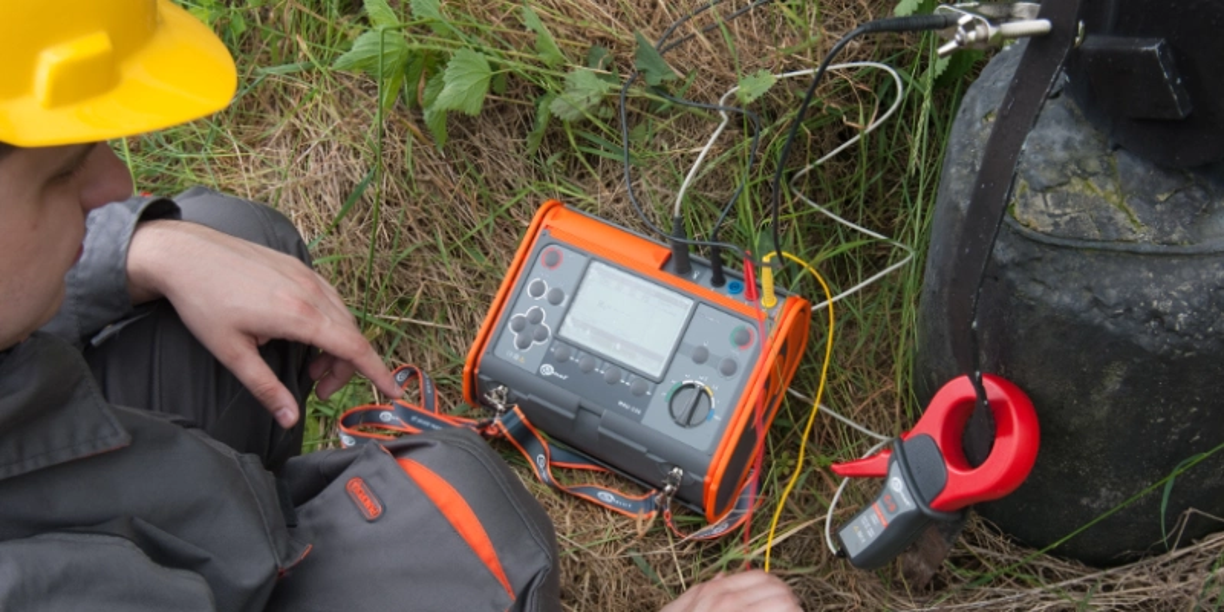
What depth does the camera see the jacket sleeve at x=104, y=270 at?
121 centimeters
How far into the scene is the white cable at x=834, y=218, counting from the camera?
145 centimeters
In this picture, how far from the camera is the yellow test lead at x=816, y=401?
138 centimeters
